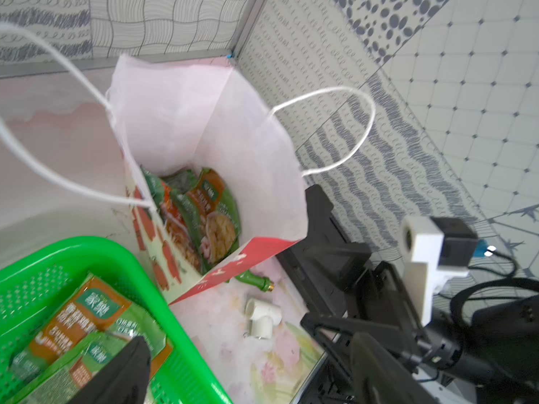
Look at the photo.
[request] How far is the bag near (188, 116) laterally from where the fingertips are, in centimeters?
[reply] left: 7.8 cm
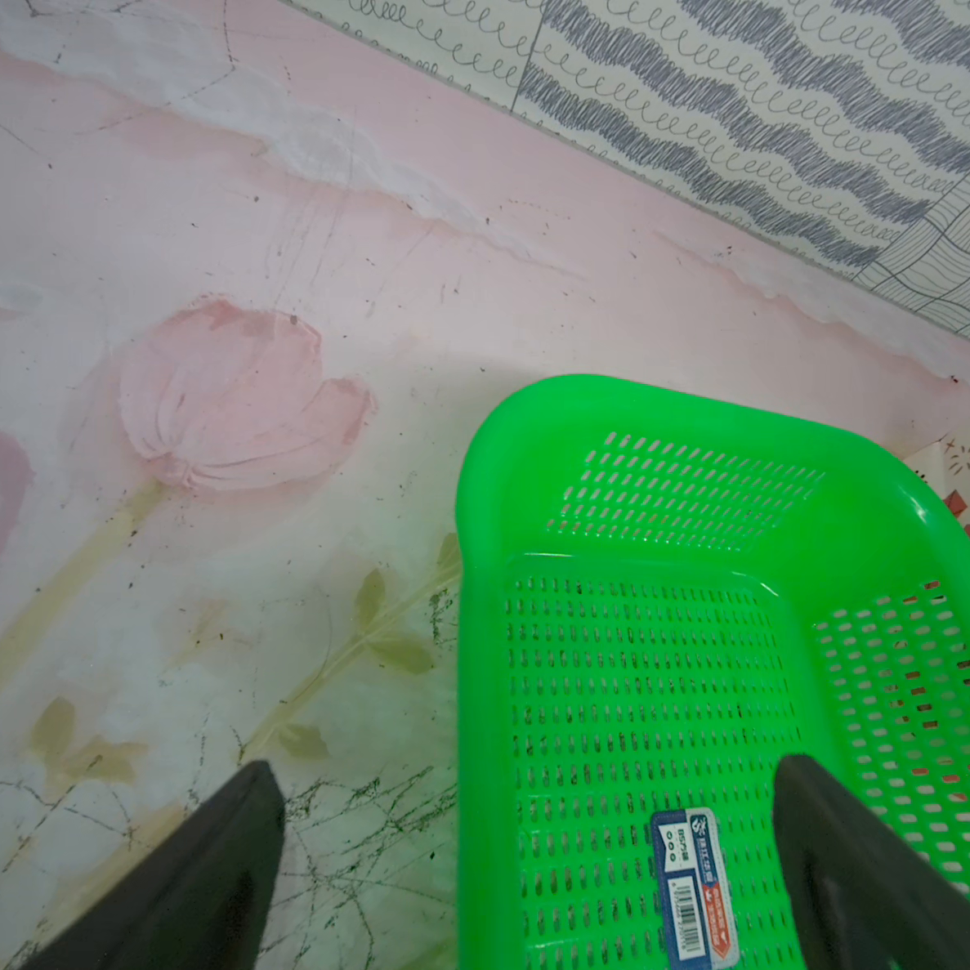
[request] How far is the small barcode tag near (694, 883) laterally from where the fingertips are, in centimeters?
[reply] right: 7.2 cm
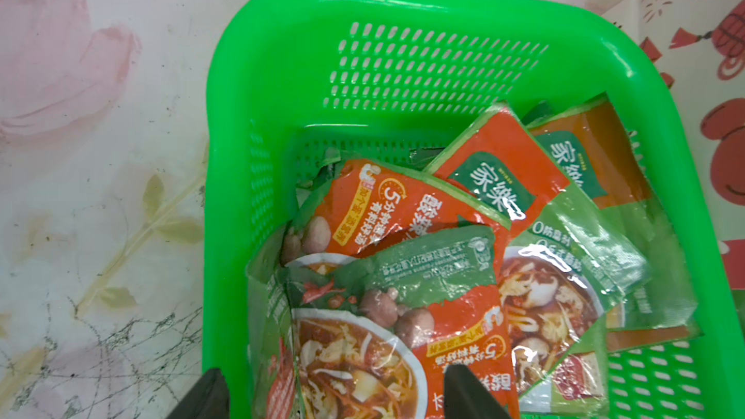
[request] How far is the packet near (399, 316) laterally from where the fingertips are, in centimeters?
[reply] right: 3.1 cm
